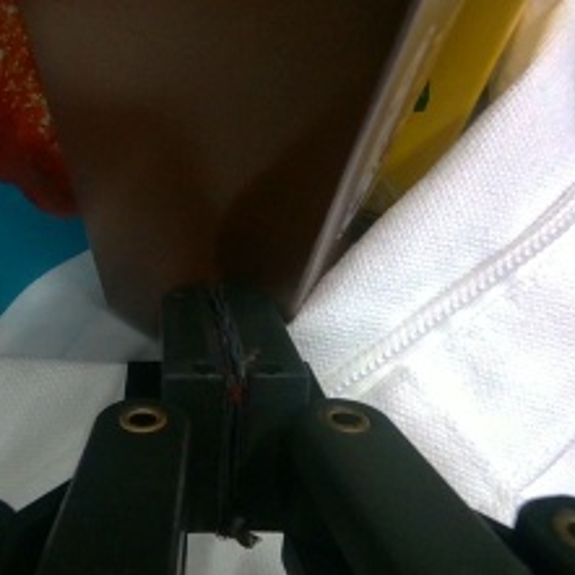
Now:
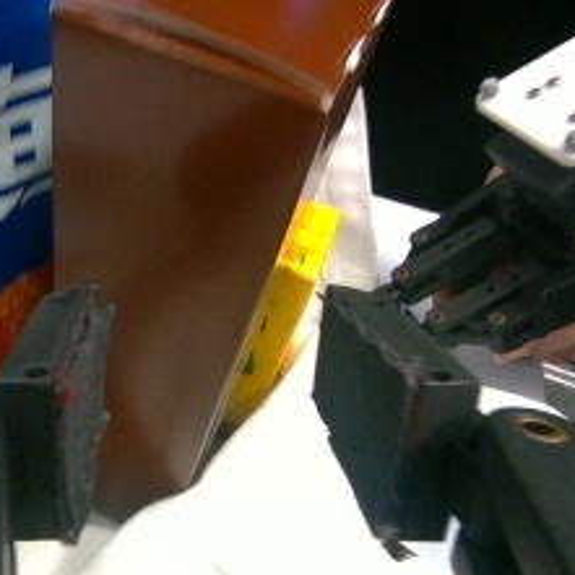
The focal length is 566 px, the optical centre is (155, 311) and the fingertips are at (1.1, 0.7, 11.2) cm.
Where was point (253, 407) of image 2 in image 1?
[419, 173]
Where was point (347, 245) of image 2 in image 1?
out of view
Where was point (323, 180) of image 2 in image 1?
out of view
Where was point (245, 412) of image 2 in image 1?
[402, 185]
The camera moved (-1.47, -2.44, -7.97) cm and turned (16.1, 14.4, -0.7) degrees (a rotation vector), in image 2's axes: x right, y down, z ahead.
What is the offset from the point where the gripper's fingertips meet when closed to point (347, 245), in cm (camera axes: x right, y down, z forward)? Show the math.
Same point in image 1: out of view, so can't triangulate
Estimated depth ≈ 28.2 cm
Right of the camera = (x - centre x) × depth / focal length = (347 - 155) × 28.2 / 566 = 9.6 cm
Down from the camera = (y - centre y) × depth / focal length = (245 - 311) × 28.2 / 566 = -3.3 cm
From the fingertips = (right, down, depth) - fingertips = (9.6, -3.3, 28.2) - (1.1, 0.7, 11.2) = (8.5, -4.0, 17.0) cm
Between the fingers? no
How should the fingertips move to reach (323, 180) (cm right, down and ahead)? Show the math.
Same point in image 1: out of view, so can't triangulate
Estimated depth ≈ 28.4 cm
Right of the camera = (x - centre x) × depth / focal length = (323 - 155) × 28.4 / 566 = 8.4 cm
Down from the camera = (y - centre y) × depth / focal length = (180 - 311) × 28.4 / 566 = -6.6 cm
From the fingertips = (right, down, depth) - fingertips = (8.4, -6.6, 28.4) - (1.1, 0.7, 11.2) = (7.3, -7.3, 17.2) cm
Between the fingers? no
